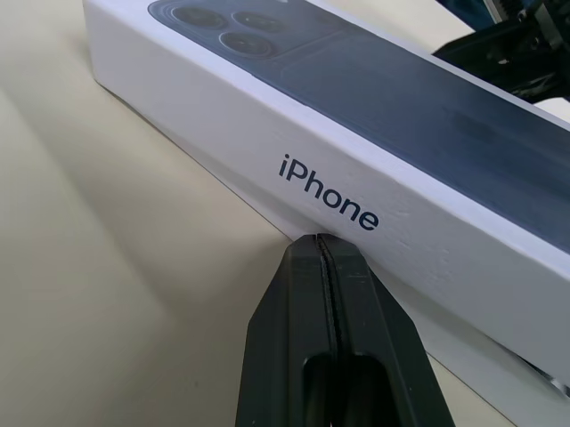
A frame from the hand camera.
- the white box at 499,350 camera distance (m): 0.084
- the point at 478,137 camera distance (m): 0.098
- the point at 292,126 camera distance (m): 0.081
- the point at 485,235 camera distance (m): 0.069
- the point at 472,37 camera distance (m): 0.154
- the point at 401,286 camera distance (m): 0.091
